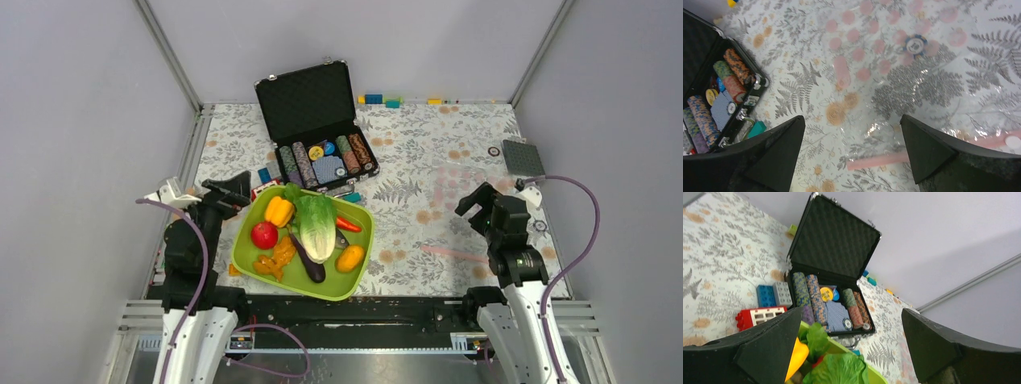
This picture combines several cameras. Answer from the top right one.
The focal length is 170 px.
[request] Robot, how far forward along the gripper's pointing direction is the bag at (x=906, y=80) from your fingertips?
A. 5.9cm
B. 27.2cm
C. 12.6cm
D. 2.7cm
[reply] C
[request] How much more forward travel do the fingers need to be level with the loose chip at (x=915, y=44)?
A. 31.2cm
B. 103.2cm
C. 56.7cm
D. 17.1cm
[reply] D
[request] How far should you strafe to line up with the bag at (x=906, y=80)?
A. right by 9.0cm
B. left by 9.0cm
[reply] A
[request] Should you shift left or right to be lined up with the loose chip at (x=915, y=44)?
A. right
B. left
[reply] A
